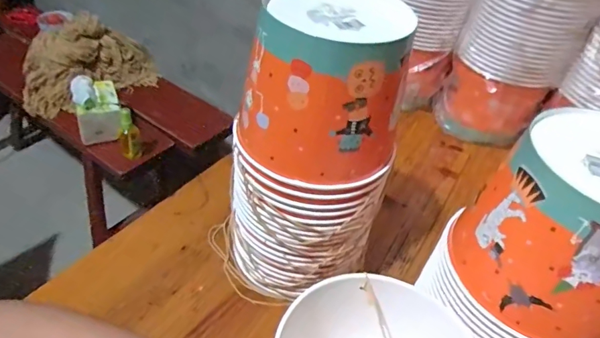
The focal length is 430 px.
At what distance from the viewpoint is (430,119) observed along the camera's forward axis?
836 millimetres

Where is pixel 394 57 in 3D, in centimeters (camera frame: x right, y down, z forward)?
(7.4, -8.7, 34.2)

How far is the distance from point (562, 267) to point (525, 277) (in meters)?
0.029

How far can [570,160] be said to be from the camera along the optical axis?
1.071 feet

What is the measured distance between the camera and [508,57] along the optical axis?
665 mm

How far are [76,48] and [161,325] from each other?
0.882m

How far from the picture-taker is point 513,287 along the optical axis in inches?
13.58

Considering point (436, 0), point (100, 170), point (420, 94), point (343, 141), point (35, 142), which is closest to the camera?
point (343, 141)

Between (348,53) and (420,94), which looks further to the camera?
(420,94)

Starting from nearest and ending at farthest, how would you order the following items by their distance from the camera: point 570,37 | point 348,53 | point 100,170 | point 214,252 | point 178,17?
point 348,53 < point 214,252 < point 570,37 < point 100,170 < point 178,17

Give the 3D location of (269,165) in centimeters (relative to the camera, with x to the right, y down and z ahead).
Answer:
(-2.8, -0.3, 39.6)

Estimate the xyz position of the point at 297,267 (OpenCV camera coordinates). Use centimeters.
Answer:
(-0.2, 10.8, 46.8)

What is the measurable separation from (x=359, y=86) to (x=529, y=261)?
184 millimetres

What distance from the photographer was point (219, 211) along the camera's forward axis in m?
0.588

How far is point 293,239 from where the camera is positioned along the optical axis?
442 millimetres

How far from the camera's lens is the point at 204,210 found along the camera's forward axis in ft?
1.930

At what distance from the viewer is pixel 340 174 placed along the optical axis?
390 mm

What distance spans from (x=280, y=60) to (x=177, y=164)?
0.813 meters

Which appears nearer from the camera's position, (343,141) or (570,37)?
(343,141)

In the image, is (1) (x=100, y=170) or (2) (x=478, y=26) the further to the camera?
(1) (x=100, y=170)

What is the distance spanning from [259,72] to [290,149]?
7.1 cm

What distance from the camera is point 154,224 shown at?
1.837 feet

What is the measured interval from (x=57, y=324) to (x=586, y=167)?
0.387 metres
